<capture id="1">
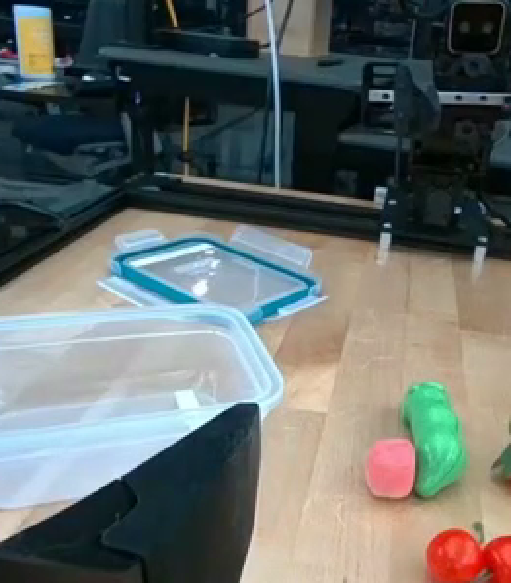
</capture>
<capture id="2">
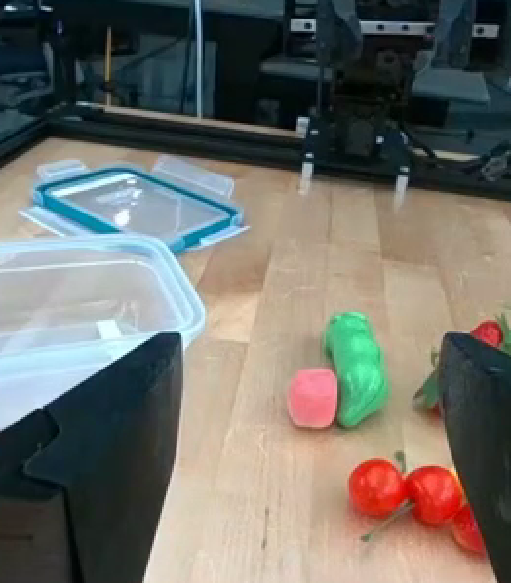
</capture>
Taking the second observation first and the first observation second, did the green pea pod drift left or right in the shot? right
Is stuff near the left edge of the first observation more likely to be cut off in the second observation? yes
